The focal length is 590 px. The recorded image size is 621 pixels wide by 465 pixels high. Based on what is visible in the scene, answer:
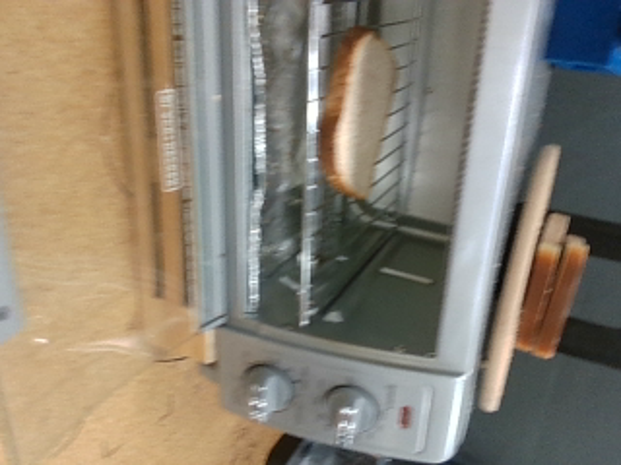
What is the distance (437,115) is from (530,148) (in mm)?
132

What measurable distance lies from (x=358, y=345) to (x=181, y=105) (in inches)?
7.75

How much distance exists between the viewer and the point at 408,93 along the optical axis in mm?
557

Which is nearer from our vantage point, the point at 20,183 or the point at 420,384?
the point at 20,183

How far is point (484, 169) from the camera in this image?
0.343 metres

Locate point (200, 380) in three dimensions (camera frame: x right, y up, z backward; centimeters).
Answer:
(-11.6, -14.7, -58.0)

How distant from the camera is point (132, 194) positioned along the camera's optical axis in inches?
16.02

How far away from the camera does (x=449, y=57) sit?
535mm

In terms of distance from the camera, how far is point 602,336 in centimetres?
48.8

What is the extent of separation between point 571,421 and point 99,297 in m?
0.582

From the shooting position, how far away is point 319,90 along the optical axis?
0.355m

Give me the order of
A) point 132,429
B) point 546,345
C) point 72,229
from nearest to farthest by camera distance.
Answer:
point 72,229
point 546,345
point 132,429

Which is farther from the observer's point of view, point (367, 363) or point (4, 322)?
point (367, 363)

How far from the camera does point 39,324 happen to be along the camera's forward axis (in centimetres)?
35.4

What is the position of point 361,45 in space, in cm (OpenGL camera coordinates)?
(2.5, 11.1, -35.7)

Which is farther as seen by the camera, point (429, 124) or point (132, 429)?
point (429, 124)

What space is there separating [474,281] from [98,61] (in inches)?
10.50

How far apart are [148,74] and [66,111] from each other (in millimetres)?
56

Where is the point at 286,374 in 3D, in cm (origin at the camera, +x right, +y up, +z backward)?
(-2.4, -10.4, -42.7)

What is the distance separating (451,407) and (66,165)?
29.3 centimetres

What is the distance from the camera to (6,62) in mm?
307

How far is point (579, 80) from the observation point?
1.983 ft

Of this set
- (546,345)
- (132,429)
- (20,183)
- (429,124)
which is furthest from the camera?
(429,124)
